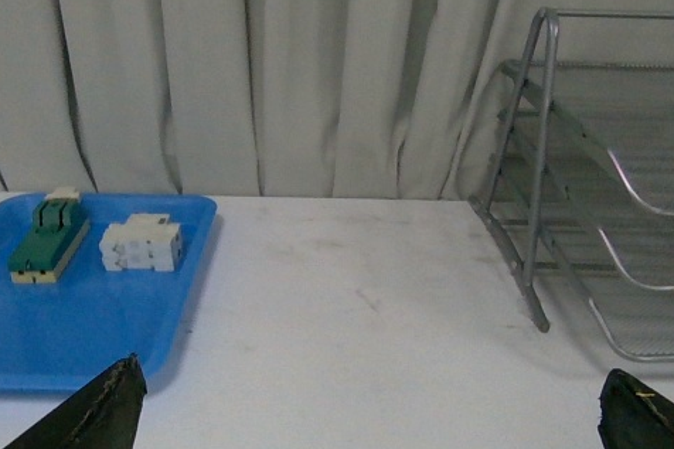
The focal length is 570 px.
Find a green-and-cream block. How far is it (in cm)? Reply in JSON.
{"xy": [51, 238], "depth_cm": 59.2}
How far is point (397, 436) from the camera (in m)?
0.42
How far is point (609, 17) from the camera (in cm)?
57.5
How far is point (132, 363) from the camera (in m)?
0.10
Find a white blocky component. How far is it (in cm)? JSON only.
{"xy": [140, 244], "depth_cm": 58.3}
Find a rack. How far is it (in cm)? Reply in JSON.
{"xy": [540, 138], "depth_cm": 52.2}
